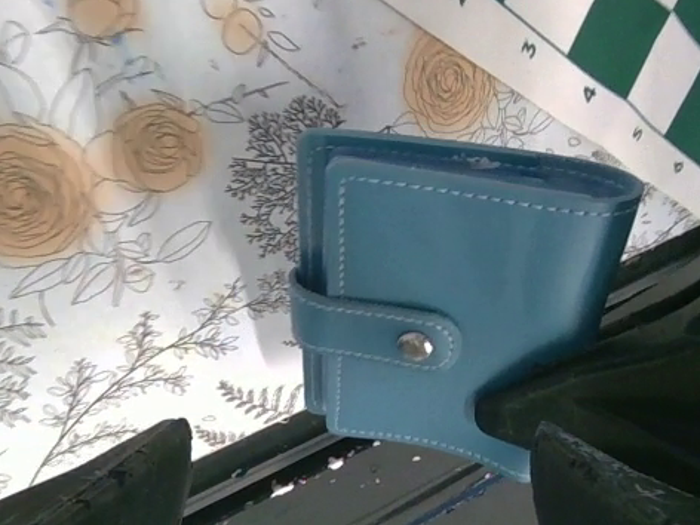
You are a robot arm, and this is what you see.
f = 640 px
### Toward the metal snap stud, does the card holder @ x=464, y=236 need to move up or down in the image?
down

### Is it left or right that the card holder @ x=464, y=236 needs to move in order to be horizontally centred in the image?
left

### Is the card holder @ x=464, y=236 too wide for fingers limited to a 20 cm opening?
No.

